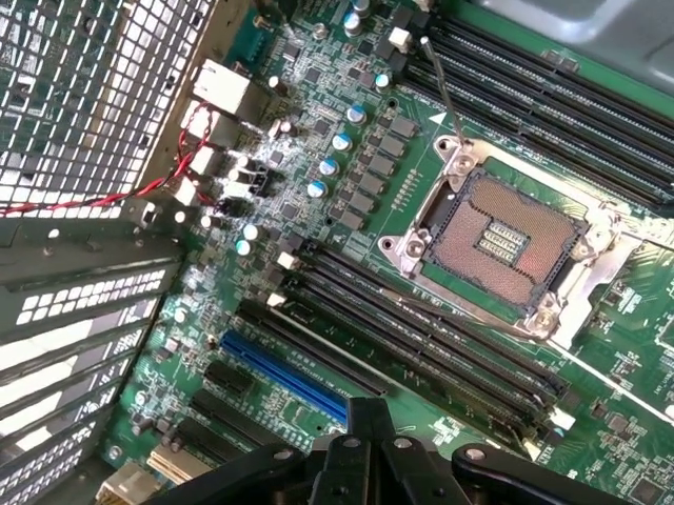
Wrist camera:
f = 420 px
Input: Hey, can you tell me if the CPU socket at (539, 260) is wider than 50 millimeters?
Options: Yes | No
Output: Yes
Input: With respect to the picture, does the green board at (626, 344) head down or up to reach the CPU socket?
Options: up | down
Output: up
Input: For the CPU socket to end up horizontally centred in the image, which way sideways does it need to move?
Options: left | right
Output: left
